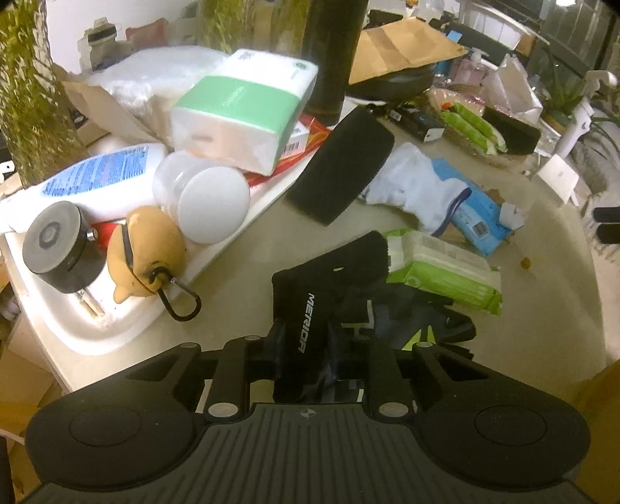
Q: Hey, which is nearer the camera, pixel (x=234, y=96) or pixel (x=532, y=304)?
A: Pixel (x=234, y=96) is in front.
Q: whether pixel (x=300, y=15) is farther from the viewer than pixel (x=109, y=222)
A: Yes
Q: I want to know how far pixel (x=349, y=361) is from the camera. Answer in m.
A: It's about 0.093 m away.
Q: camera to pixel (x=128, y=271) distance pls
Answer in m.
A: Depth: 0.135 m.
